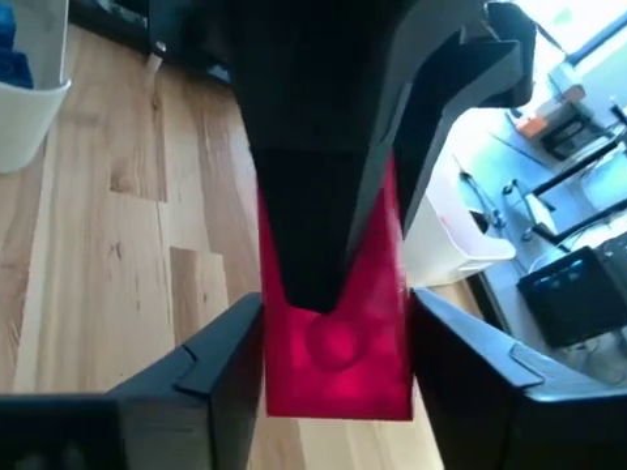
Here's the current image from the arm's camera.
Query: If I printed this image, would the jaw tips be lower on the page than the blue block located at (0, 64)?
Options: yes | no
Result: yes
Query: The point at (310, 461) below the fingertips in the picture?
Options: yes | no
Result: yes
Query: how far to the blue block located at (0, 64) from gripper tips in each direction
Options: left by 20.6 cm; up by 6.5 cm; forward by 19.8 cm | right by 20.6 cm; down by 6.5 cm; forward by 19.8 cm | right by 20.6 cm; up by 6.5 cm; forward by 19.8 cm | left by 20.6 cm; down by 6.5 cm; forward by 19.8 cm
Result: left by 20.6 cm; up by 6.5 cm; forward by 19.8 cm
